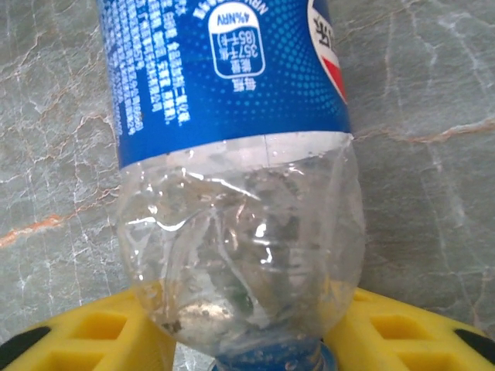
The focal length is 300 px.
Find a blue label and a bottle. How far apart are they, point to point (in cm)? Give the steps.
Blue label: at (205, 71), depth ≈ 6.2 cm
Bottle: at (241, 226), depth ≈ 6.2 cm
Gap across the image ≈ 3.3 cm
Depth gap = 6.2 - 6.2 = 0.0 cm
Total distance = √(gap across the image² + depth gap²) = √(3.3² + 0.0²) = 3.3 cm
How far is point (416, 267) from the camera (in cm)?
8.5
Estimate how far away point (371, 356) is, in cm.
5.9
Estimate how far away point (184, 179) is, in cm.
6.4
